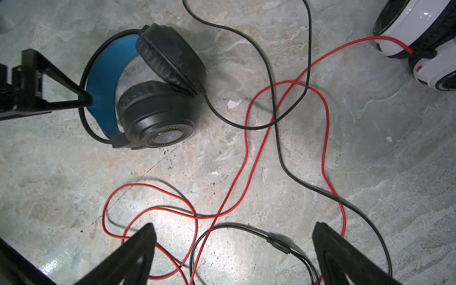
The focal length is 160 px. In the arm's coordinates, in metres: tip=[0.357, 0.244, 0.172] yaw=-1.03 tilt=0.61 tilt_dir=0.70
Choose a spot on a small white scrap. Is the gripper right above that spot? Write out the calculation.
Small white scrap: at (231, 104)
Where the gripper would land: (243, 188)
Offset right in the image ≈ -0.020 m
Offset up in the image ≈ 0.131 m
Image right, in the arm's axes = (cos(yaw), sin(yaw)) = (cos(-1.03), sin(-1.03)) = (0.515, -0.857)
Image up, in the arm's axes = (-sin(yaw), cos(yaw)) = (0.857, 0.515)
Move = offset right · image right + offset up · image up = -0.020 · (0.515, -0.857) + 0.131 · (0.857, 0.515) = (0.102, 0.085) m
New position = tip + move = (0.357, 0.244) + (0.102, 0.085) = (0.459, 0.329) m
Distance to move = √(0.102² + 0.085²) = 0.133 m
Lined up (within 0.02 m)? 0.133 ≥ 0.02, so no
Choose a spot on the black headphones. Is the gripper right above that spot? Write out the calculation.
Black headphones: at (157, 112)
Where the gripper would land: (243, 188)
Offset right in the image ≈ -0.102 m
Offset up in the image ≈ 0.096 m
Image right, in the arm's axes = (cos(yaw), sin(yaw)) = (cos(-1.03), sin(-1.03)) = (0.515, -0.857)
Image up, in the arm's axes = (-sin(yaw), cos(yaw)) = (0.857, 0.515)
Move = offset right · image right + offset up · image up = -0.102 · (0.515, -0.857) + 0.096 · (0.857, 0.515) = (0.030, 0.137) m
New position = tip + move = (0.357, 0.244) + (0.030, 0.137) = (0.387, 0.381) m
Distance to move = √(0.030² + 0.137²) = 0.140 m
Lined up (within 0.02 m)? 0.140 ≥ 0.02, so no
